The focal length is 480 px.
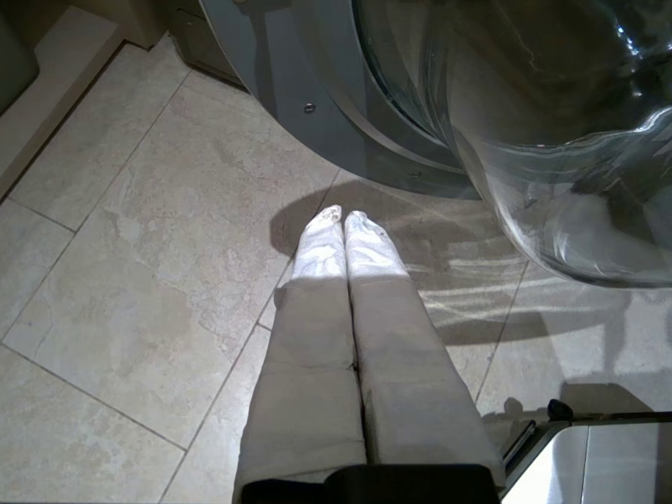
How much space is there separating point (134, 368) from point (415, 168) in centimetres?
58.1

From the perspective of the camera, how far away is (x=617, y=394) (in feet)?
2.417

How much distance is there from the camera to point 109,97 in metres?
0.900

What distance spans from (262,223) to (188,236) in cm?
13.1

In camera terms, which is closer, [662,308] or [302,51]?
[302,51]

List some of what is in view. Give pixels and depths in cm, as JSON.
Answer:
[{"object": "floor", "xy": [121, 282], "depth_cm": 78.2}]

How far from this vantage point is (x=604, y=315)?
777 millimetres

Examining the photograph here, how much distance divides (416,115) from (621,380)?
63.9cm

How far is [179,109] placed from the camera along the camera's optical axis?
896 millimetres

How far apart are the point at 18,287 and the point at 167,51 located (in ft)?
1.773

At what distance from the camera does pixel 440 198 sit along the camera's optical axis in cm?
83.9

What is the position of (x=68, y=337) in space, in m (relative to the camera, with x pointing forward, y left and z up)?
(0.749, 0.444, -0.142)

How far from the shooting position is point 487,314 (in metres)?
0.774

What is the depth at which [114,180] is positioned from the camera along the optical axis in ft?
2.762

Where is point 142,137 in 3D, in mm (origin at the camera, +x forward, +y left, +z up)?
(873, 368, 218)

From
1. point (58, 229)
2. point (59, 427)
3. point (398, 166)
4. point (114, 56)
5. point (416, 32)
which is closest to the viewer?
point (416, 32)

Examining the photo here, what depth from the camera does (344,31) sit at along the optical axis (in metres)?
0.247

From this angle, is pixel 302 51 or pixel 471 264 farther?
pixel 471 264
